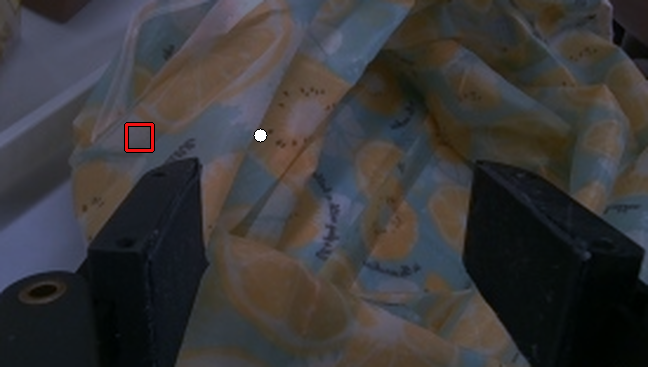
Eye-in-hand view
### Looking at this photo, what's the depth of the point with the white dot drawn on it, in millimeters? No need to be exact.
Approx. 155 mm.

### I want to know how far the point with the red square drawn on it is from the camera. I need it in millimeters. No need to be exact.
Approx. 132 mm.

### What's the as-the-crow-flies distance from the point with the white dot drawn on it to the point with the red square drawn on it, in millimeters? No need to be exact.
Approx. 37 mm.

